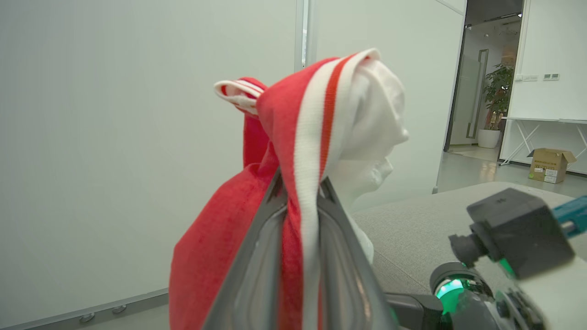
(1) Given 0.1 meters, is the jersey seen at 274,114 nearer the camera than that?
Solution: yes
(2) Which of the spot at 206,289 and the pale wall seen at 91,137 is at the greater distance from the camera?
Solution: pale wall seen at 91,137
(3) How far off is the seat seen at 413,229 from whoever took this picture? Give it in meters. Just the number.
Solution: 0.585
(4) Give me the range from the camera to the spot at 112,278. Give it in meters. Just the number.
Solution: 0.630
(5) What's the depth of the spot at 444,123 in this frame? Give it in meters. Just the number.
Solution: 1.235
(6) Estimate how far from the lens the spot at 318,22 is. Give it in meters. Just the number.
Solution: 0.784
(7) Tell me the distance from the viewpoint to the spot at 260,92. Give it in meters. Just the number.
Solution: 0.094
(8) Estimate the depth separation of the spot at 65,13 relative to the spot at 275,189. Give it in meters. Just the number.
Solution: 0.387
